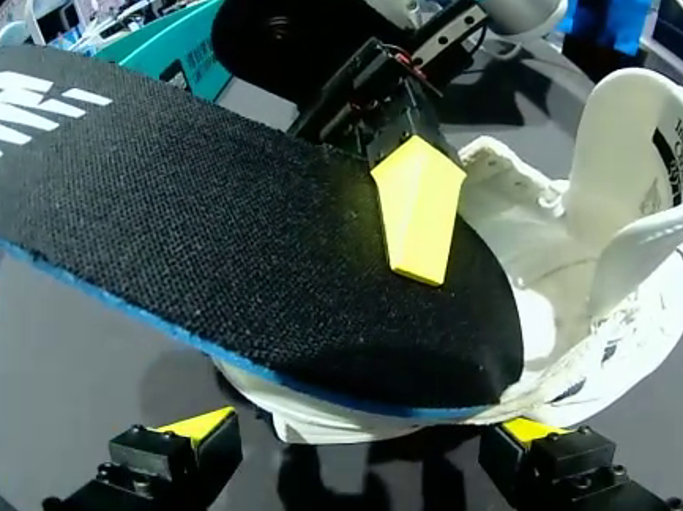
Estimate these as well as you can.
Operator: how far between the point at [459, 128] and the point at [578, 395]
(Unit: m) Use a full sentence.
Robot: The distance separating the point at [459, 128] and the point at [578, 395] is roughly 0.274 m.
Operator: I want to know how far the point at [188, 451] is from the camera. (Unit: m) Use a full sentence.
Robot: From the viewpoint of this photo, the point at [188, 451] is 0.071 m away.
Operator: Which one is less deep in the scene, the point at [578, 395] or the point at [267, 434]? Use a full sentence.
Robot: Of the point at [267, 434] and the point at [578, 395], the one nearer the lens is the point at [578, 395].
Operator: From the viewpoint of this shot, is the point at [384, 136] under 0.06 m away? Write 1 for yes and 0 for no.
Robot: 0
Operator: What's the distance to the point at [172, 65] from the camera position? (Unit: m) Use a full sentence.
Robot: The distance from the camera to the point at [172, 65] is 0.307 m.
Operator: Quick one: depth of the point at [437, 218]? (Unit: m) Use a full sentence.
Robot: Looking through the camera, the point at [437, 218] is about 0.093 m away.
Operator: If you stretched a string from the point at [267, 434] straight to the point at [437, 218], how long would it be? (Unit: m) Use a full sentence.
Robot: Measured in 3D, the distance from the point at [267, 434] to the point at [437, 218] is 0.153 m.
